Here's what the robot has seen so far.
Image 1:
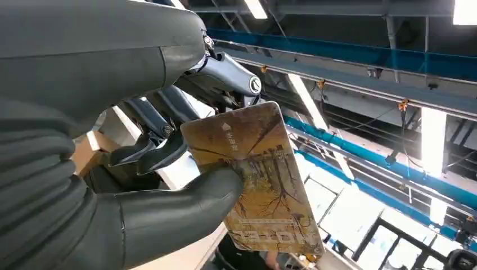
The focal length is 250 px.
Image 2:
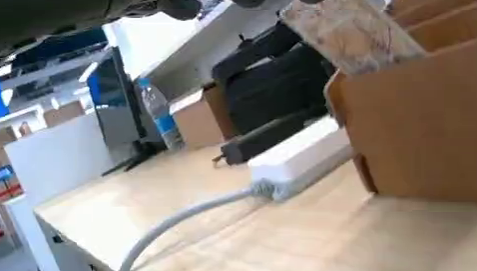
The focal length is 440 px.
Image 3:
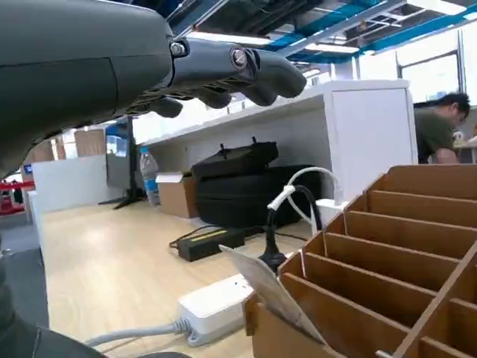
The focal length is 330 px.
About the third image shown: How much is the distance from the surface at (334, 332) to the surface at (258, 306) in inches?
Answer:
about 1.9 inches
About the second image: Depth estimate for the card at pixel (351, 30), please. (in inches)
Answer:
about 8.3 inches
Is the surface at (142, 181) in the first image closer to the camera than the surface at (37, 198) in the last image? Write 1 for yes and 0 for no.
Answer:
1
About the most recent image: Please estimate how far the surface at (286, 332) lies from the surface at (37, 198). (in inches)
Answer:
about 55.5 inches
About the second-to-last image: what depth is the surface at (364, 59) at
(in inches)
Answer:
about 8.8 inches
